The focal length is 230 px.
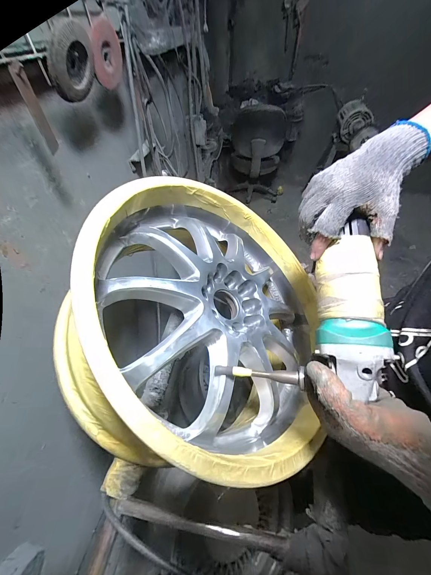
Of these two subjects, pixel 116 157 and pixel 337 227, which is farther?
pixel 116 157

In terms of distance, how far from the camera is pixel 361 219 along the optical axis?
28.3 centimetres

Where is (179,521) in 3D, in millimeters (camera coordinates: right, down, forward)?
(-52, 343, 333)

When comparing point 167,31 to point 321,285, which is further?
point 167,31

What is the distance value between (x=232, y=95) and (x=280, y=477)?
2026 millimetres

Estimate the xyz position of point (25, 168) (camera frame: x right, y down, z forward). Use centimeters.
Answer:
(-31.0, -19.4, 36.9)

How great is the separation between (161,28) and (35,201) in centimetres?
68.1

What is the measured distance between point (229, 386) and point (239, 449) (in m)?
0.107

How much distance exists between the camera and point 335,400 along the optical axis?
0.711 ft

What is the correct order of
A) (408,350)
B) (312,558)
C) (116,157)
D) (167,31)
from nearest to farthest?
(408,350) → (312,558) → (116,157) → (167,31)

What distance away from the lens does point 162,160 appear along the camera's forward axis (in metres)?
0.736

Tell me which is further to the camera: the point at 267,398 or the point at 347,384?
the point at 267,398

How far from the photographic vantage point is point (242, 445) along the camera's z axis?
34.3 centimetres

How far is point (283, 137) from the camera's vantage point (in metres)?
1.589

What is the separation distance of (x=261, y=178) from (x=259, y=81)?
0.609m

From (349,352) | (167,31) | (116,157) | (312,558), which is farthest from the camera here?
(167,31)

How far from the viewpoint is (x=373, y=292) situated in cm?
25.3

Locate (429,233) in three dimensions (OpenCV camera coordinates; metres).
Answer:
(0.410, -0.104, 0.433)

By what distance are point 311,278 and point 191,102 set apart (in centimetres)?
100.8

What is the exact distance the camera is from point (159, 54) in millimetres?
531

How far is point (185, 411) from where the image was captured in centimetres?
84.1

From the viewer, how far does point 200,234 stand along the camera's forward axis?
0.436 meters

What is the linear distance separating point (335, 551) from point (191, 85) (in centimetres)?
142.7
